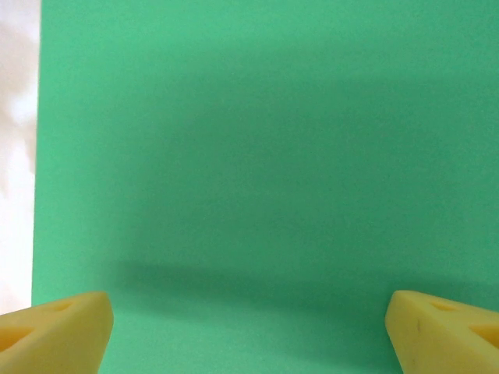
- What's the remaining forward stroke to the green sheet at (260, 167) in inches?
- 1.0 inches
- In the gripper's frame, what is the left/right and up/down move toward the green sheet in inches?
- right 0.1 inches / up 1.4 inches
